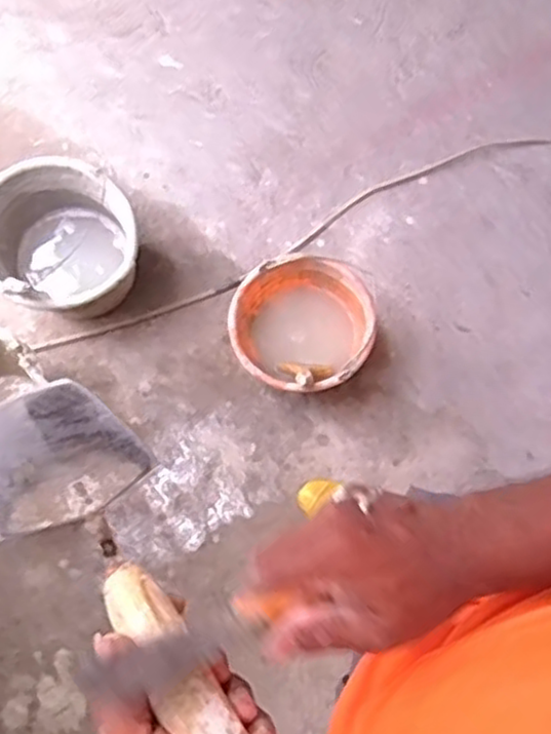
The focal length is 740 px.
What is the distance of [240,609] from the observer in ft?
1.28

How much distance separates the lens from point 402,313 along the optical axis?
143.2cm

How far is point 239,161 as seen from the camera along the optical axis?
1.53 meters

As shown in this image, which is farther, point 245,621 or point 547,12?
point 547,12

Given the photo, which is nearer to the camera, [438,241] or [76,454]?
[76,454]

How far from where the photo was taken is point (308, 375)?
122.9cm

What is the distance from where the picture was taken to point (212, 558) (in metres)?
1.32

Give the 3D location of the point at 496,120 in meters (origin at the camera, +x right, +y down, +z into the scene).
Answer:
(0.466, -0.520, 1.520)

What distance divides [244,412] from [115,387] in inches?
9.71

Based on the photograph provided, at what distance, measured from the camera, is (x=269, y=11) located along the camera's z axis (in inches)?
64.50

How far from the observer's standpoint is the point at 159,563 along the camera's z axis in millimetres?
1309

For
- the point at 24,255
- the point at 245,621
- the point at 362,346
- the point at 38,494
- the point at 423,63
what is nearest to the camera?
the point at 245,621

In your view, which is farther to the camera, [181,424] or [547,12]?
[547,12]

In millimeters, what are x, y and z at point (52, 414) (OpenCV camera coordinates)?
(-144, 31, 494)

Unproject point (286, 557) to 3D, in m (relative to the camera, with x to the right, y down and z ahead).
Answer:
(0.006, 0.102, 0.395)

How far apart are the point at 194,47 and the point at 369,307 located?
75.7 cm

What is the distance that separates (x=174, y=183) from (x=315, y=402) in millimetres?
548

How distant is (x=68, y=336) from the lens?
1.45m

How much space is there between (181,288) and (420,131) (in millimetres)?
597

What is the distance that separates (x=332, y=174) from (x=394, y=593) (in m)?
1.24

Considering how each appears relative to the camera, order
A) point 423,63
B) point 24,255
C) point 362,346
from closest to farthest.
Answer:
point 362,346
point 24,255
point 423,63

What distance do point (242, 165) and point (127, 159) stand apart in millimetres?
242

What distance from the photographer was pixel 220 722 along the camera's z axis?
0.35 metres
